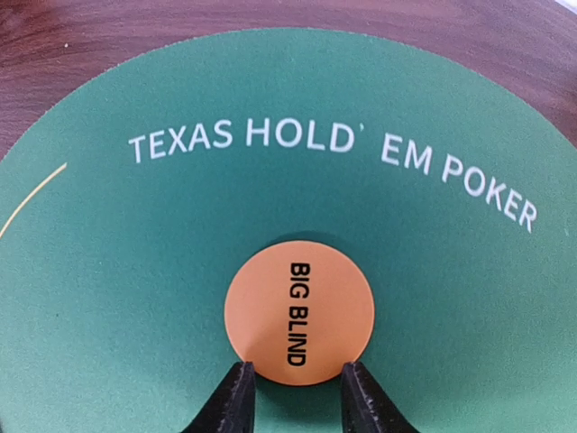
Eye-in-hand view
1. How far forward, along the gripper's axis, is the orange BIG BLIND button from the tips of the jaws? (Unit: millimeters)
13 millimetres
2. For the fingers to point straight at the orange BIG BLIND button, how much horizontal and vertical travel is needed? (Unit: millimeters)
0 millimetres to the right, then 22 millimetres up
